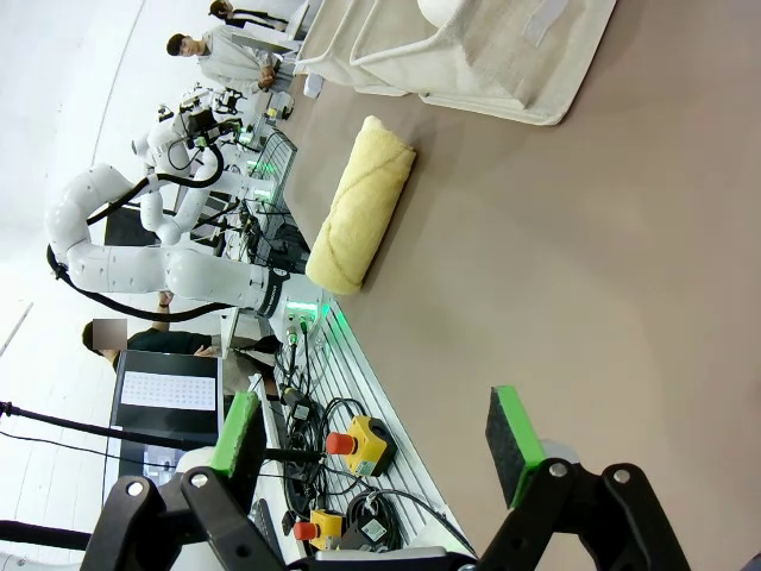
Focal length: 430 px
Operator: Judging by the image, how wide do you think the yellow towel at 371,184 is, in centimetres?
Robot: about 7.6 centimetres
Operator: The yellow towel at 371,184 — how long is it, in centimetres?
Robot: about 21.7 centimetres
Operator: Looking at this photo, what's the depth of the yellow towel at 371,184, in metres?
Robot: about 0.510 metres
